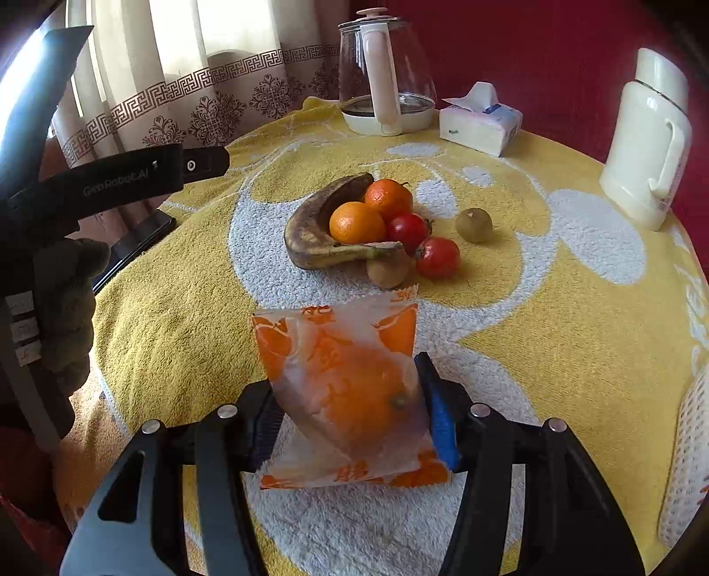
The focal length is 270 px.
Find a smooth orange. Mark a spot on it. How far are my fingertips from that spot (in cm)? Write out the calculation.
Where the fingertips would meet: pixel (353, 365), depth ≈ 12.9 cm
Smooth orange: pixel (355, 223), depth ≈ 17.1 cm
Ahead = object depth - fingertip depth = 17.1 - 12.9 = 4.2 cm
Right of the fingertips ≈ 0.2 cm
Down from the fingertips ≈ -8.0 cm
Distance = sqrt(ahead^2 + right^2 + down^2) = sqrt(4.2^2 + 0.2^2 + (-8.0)^2) = 9.0 cm
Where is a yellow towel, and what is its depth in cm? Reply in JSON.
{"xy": [577, 317], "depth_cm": 13.6}
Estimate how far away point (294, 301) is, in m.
0.175
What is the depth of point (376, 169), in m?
0.267
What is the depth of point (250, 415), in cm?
7.4
